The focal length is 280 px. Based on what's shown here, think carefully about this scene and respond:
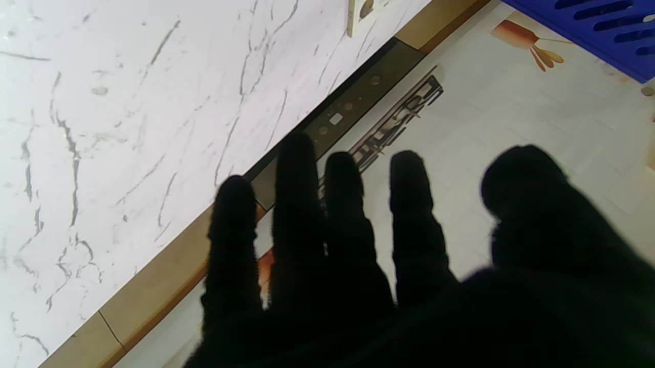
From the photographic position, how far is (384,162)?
0.609 metres

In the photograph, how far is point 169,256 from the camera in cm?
54.6

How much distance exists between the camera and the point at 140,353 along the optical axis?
1.643ft

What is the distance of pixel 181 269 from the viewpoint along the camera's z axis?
0.544 meters

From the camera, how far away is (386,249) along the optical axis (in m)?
0.563

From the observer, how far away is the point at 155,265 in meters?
0.540
